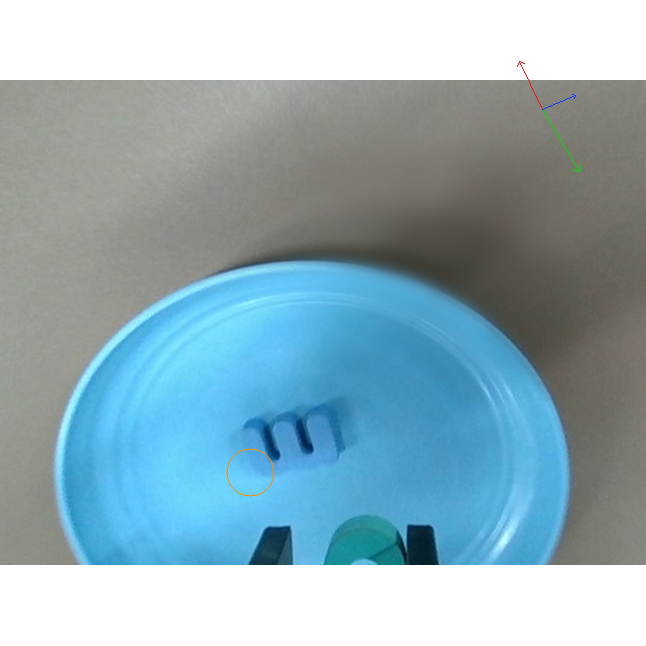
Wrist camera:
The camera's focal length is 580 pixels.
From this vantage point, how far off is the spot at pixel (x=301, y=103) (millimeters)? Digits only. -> 200
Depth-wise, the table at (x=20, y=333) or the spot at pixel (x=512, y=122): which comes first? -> spot at pixel (x=512, y=122)
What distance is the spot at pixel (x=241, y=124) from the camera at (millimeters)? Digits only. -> 203
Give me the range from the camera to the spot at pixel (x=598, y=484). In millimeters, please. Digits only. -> 246
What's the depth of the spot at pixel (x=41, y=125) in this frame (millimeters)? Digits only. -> 208
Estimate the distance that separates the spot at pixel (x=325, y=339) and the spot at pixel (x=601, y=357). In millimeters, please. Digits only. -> 113
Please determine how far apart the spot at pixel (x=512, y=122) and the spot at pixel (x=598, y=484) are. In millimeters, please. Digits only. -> 161
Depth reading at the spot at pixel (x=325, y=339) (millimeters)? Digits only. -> 222
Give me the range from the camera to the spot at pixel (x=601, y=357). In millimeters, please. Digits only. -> 225
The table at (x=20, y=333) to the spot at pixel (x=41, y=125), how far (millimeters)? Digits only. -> 79
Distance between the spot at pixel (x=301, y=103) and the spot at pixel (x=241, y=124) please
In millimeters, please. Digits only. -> 22
